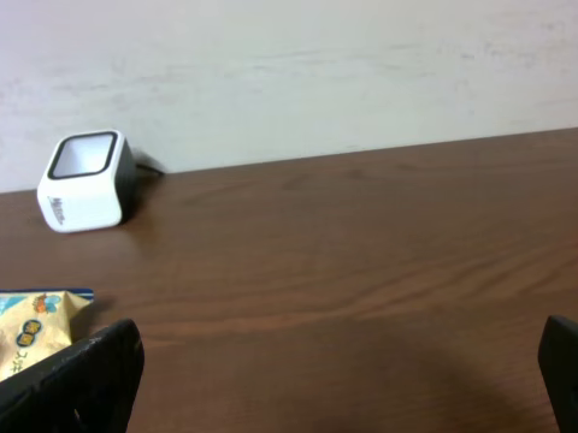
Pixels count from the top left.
The arm's lateral step to align the jaws with the snack packet seen at [11, 322] is twenty-four centimetres to the left.
The approach-axis offset between the TCP and the snack packet seen at [11, 322] is fifteen centimetres.
